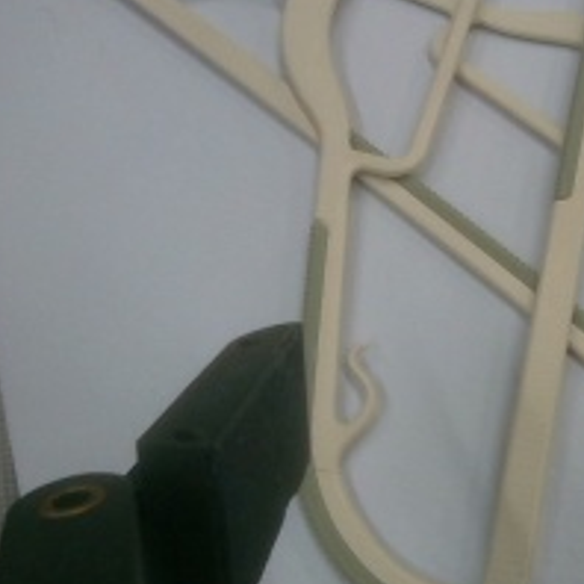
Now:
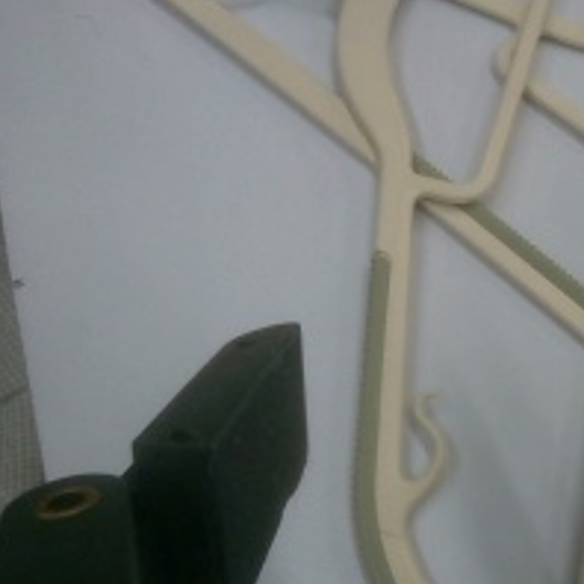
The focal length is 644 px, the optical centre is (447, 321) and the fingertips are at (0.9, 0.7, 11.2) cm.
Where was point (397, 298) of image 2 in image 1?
[334, 262]
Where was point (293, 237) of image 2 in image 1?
[239, 210]
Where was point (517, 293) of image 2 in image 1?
[445, 255]
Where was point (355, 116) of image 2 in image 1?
[298, 98]
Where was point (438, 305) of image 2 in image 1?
[372, 268]
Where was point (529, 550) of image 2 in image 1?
[452, 483]
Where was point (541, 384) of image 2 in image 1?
[465, 336]
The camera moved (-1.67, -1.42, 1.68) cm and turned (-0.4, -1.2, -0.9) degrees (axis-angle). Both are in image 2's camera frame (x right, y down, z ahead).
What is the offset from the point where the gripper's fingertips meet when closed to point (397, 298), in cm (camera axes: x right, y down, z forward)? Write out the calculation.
In image 1: (334, 262)
Lens distortion: small
Corrected for the turn = (334, 262) rotated by (0.4, 1.2, 0.9) degrees = (349, 256)
Disparity in x = 349 − 397 = -48 px
Pixels from centre = 349 − 447 = -98 px
Depth = (focal length × move right − pixels from centre × move ahead) ÷ disparity = (644 × (-1.67) − (-98) × 1.68) ÷ (-48) = (-1075.48 − (-164.64)) ÷ (-48) = -910.84 ÷ (-48) = 19.0 cm
Right of the camera = (x − centre x) × depth ÷ focal length = (397 − 447) × 19.0 ÷ 644 = -1.5 cm
Down from the camera = (y − centre y) × depth ÷ focal length = (298 − 321) × 19.0 ÷ 644 = -0.7 cm
From the fingertips = (right, down, depth) − fingertips = (-1.5, -0.7, 19.0) − (0.9, 0.7, 11.2) = (-2.4, -1.4, 7.8) cm
Would closing now pinch that exact spot? no
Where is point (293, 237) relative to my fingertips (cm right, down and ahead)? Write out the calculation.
In image 1: (239, 210)
Lens distortion: small
Corrected for the turn = (239, 210) rotated by (0.4, 1.2, 0.9) degrees = (255, 203)
Disparity in x = 255 − 293 = -38 px
Pixels from centre = 255 − 447 = -192 px
Depth = (focal length × move right − pixels from centre × move ahead) ÷ disparity = (644 × (-1.67) − (-192) × 1.68) ÷ (-38) = (-1075.48 − (-322.56)) ÷ (-38) = -752.92 ÷ (-38) = 19.8 cm
Right of the camera = (x − centre x) × depth ÷ focal length = (293 − 447) × 19.8 ÷ 644 = -4.7 cm
Down from the camera = (y − centre y) × depth ÷ focal length = (237 − 321) × 19.8 ÷ 644 = -2.6 cm
From the fingertips = (right, down, depth) − fingertips = (-4.7, -2.6, 19.8) − (0.9, 0.7, 11.2) = (-5.6, -3.3, 8.6) cm
Would closing now pinch that exact spot? no
